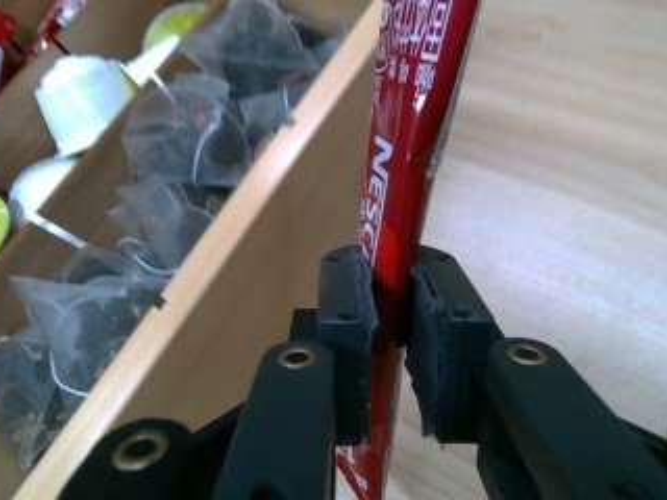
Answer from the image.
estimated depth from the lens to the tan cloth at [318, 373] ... not in view
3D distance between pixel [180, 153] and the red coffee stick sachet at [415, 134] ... 117 mm
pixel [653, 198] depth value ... 181 mm
